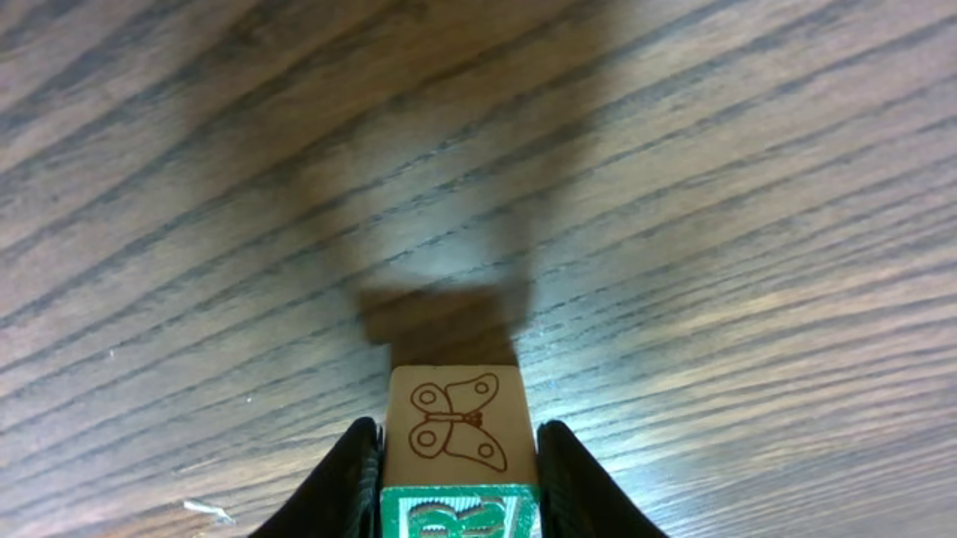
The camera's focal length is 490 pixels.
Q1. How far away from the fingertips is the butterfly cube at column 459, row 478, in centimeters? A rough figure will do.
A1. 1 cm

